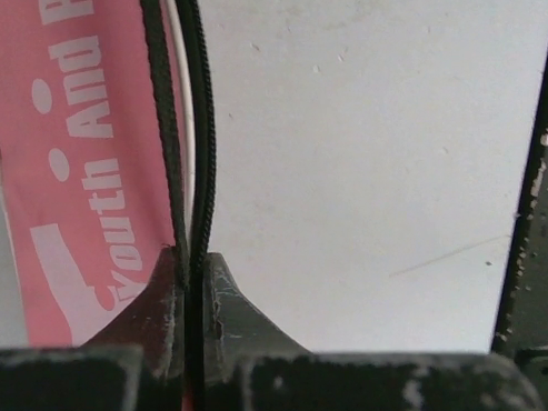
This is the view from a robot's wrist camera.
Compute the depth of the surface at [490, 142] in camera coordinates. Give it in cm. approximately 28.3 cm
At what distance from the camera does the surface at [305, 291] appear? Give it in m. approximately 0.280 m
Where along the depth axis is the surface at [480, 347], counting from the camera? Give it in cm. approximately 32.0 cm
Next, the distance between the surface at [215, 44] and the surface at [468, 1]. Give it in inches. approximately 5.2 in
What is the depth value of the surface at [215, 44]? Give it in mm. approximately 232 mm
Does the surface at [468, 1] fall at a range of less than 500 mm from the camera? yes
